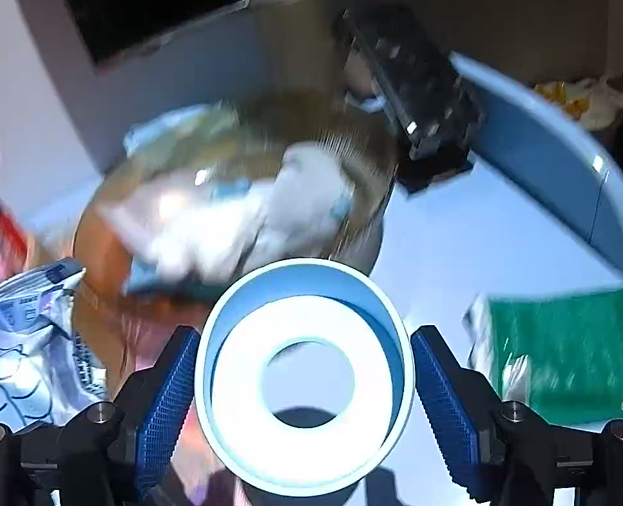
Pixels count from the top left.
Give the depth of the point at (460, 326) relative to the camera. Approximately 0.246 m.
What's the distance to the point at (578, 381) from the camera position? Approximately 0.186 m.
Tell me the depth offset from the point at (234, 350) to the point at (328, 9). Approximately 0.351 m.
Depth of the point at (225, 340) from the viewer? Approximately 0.127 m.
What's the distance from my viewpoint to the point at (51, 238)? Approximately 0.429 m.
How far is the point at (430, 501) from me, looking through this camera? Approximately 0.176 m.
